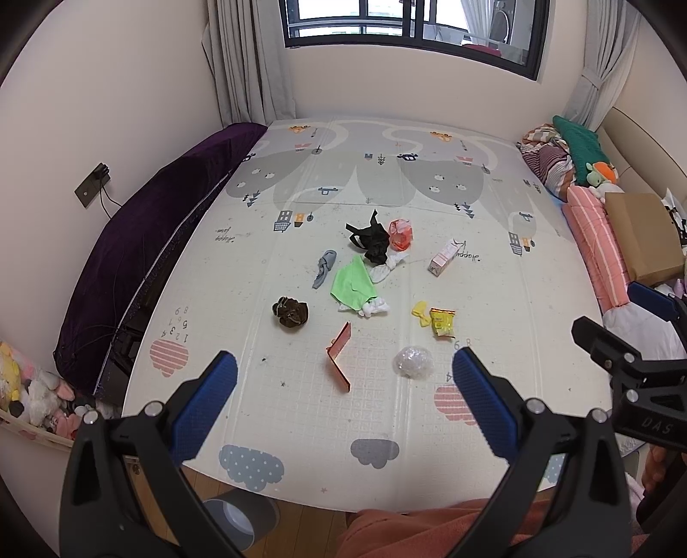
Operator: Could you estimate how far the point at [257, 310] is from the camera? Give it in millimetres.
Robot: 670
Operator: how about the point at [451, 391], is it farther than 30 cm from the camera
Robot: Yes.
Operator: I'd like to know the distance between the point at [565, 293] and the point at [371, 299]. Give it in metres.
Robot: 0.679
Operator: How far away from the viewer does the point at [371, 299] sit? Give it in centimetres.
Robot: 65.9
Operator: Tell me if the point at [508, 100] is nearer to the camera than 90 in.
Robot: Yes.
